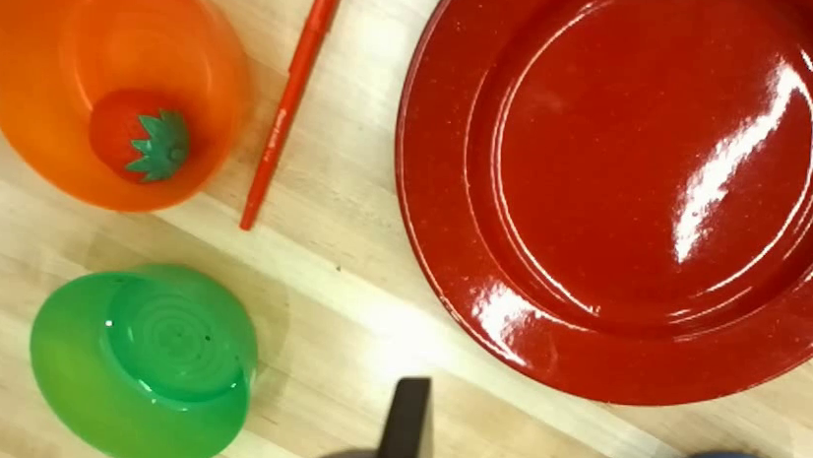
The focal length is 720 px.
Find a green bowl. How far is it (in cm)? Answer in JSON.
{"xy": [141, 334], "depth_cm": 43.1}
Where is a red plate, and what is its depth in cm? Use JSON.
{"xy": [675, 129], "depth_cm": 36.0}
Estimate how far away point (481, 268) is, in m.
0.381
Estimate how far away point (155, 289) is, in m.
0.418
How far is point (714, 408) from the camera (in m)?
0.426
